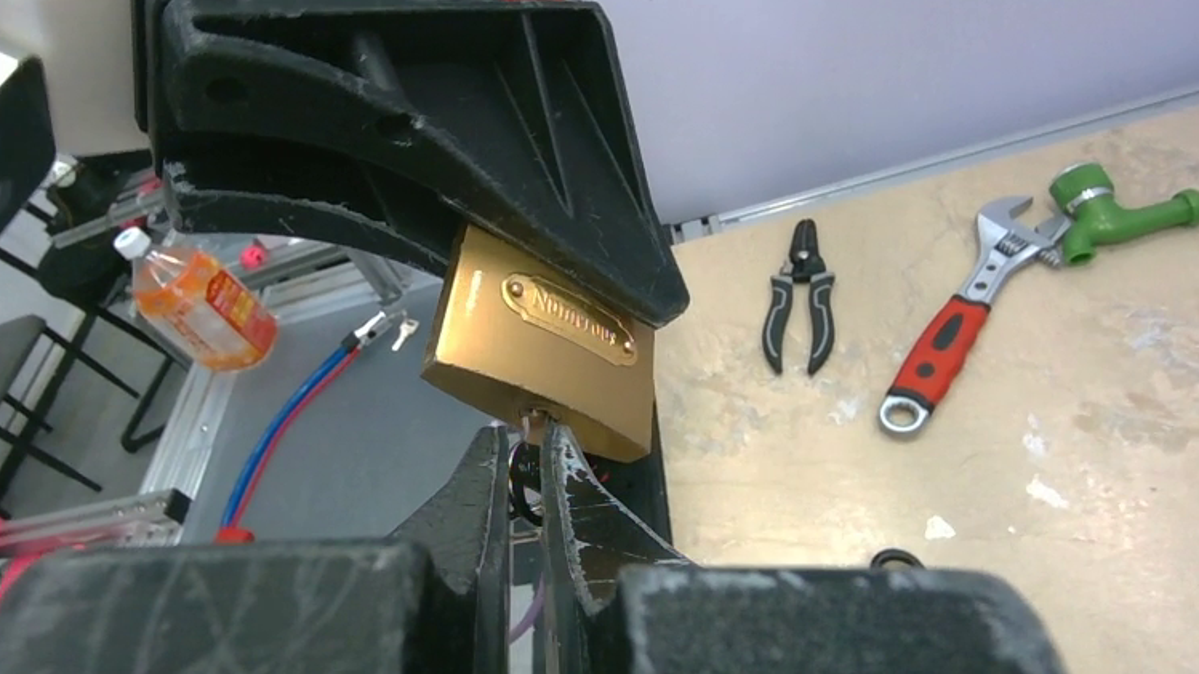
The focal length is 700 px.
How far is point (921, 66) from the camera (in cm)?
65.1
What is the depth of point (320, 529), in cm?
65.0
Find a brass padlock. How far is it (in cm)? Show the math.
Position in the image: (533, 351)
Endpoints: (441, 300), (651, 405)
Span in the image = √((651 − 441)² + (405 − 300)²) = 235 px
Actual span ≈ 5.6 cm
Distance = focal length × actual span / span in the image = 700 × 5.6 / 235 = 16.7 cm
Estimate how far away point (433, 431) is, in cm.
67.4
